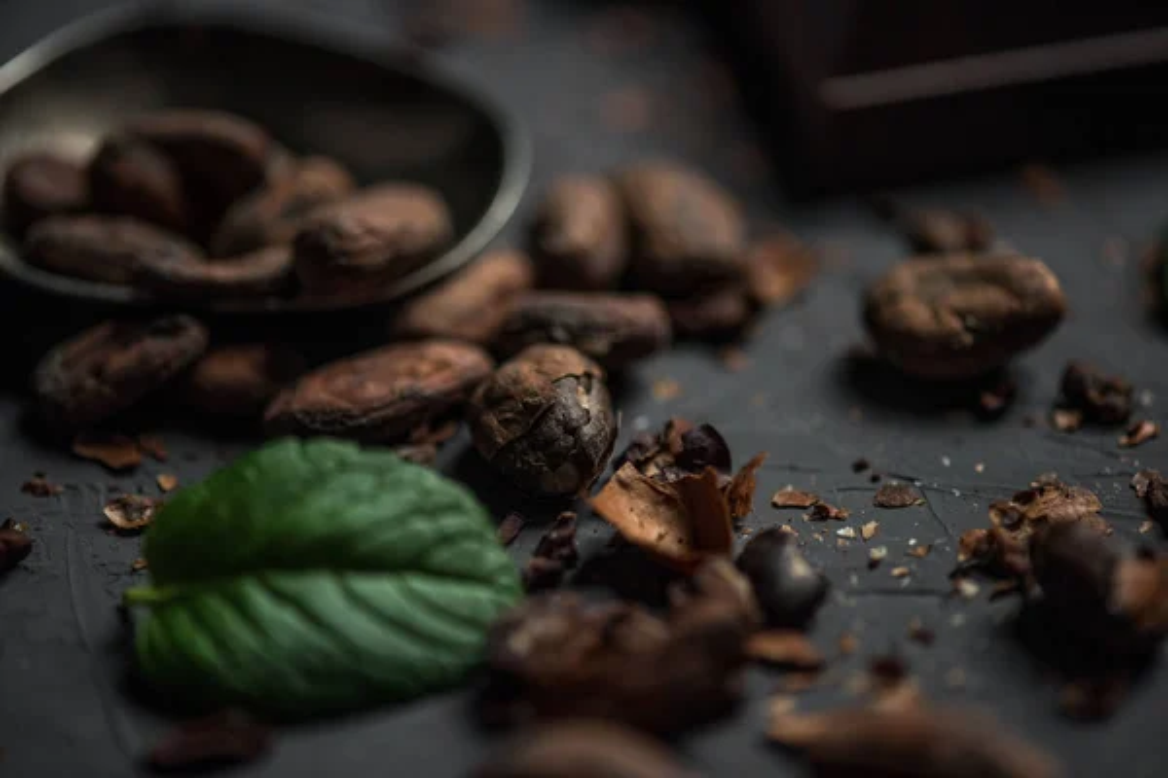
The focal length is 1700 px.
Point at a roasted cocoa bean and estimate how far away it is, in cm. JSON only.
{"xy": [380, 391], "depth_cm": 17.2}
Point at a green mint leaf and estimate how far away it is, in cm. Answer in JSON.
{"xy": [320, 580], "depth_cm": 15.0}
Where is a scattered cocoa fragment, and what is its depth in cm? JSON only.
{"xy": [623, 656], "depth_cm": 14.5}
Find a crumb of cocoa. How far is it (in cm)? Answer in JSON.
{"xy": [783, 650], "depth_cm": 15.2}
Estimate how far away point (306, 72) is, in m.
0.208
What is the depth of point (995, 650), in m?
0.153
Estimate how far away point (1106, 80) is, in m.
0.218
